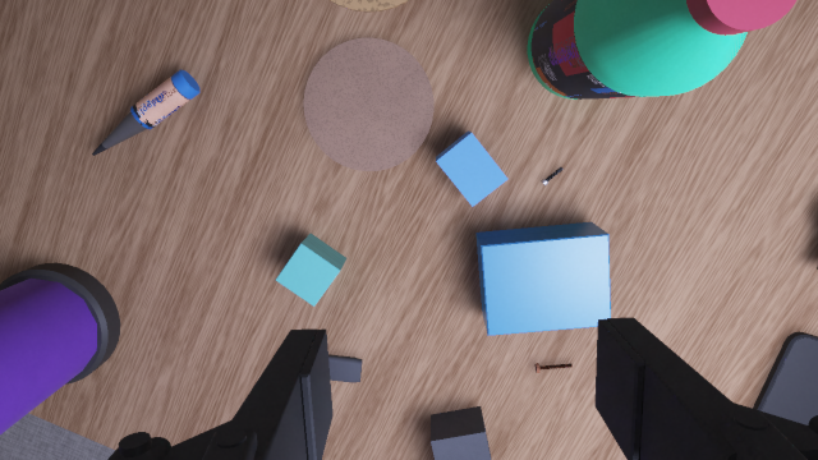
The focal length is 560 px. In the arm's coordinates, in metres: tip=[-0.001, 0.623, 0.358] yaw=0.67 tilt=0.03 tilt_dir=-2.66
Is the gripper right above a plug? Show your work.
Plug: pixel (345, 368)
Going straight down, the gripper lands at: (440, 197)
Error right in the image ≈ -0.074 m
Error up in the image ≈ -0.125 m
Image right, in the arm's axes = (cos(yaw), sin(yaw)) = (cos(0.67), sin(0.67)) = (0.784, 0.621)
Image up, in the arm's axes = (-sin(yaw), cos(yaw)) = (-0.621, 0.784)
Move = error right * image right + error up * image up = -0.074 * (0.784, 0.621) + (-0.125) * (-0.621, 0.784) = (0.020, -0.144) m
Goal = tip + move = (-0.001, 0.623) + (0.020, -0.144) = (0.019, 0.479) m
Distance to move = sqrt(0.020^2 + (-0.144)^2) = 0.145 m
Lined up (within 0.02 m)? 0.145 >= 0.02, so no
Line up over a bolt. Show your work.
Bolt: pixel (551, 176)
Going straight down, the gripper lands at: (440, 197)
Error right in the image ≈ 0.076 m
Error up in the image ≈ 0.012 m
Image right, in the arm's axes = (cos(yaw), sin(yaw)) = (cos(0.67), sin(0.67)) = (0.784, 0.621)
Image up, in the arm's axes = (-sin(yaw), cos(yaw)) = (-0.621, 0.784)
Move = error right * image right + error up * image up = 0.076 * (0.784, 0.621) + 0.012 * (-0.621, 0.784) = (0.052, 0.057) m
Goal = tip + move = (-0.001, 0.623) + (0.052, 0.057) = (0.051, 0.680) m
Distance to move = sqrt(0.052^2 + 0.057^2) = 0.077 m
Lined up to begin with (within 0.02 m)? 0.077 >= 0.02, so no
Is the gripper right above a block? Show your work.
Block: pixel (470, 168)
Going straight down, the gripper lands at: (440, 197)
Error right in the image ≈ 0.020 m
Error up in the image ≈ 0.024 m
Image right, in the arm's axes = (cos(yaw), sin(yaw)) = (cos(0.67), sin(0.67)) = (0.784, 0.621)
Image up, in the arm's axes = (-sin(yaw), cos(yaw)) = (-0.621, 0.784)
Move = error right * image right + error up * image up = 0.020 * (0.784, 0.621) + 0.024 * (-0.621, 0.784) = (0.001, 0.031) m
Goal = tip + move = (-0.001, 0.623) + (0.001, 0.031) = (0.000, 0.654) m
Distance to move = sqrt(0.001^2 + 0.031^2) = 0.031 m
Lined up (within 0.02 m)? 0.031 >= 0.02, so no
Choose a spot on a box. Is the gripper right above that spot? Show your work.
Box: pixel (543, 277)
Going straight down, the gripper lands at: (440, 197)
Error right in the image ≈ 0.065 m
Error up in the image ≈ -0.049 m
Image right, in the arm's axes = (cos(yaw), sin(yaw)) = (cos(0.67), sin(0.67)) = (0.784, 0.621)
Image up, in the arm's axes = (-sin(yaw), cos(yaw)) = (-0.621, 0.784)
Move = error right * image right + error up * image up = 0.065 * (0.784, 0.621) + (-0.049) * (-0.621, 0.784) = (0.081, 0.002) m
Goal = tip + move = (-0.001, 0.623) + (0.081, 0.002) = (0.080, 0.625) m
Distance to move = sqrt(0.081^2 + 0.002^2) = 0.081 m
Lined up (within 0.02 m)? 0.081 >= 0.02, so no
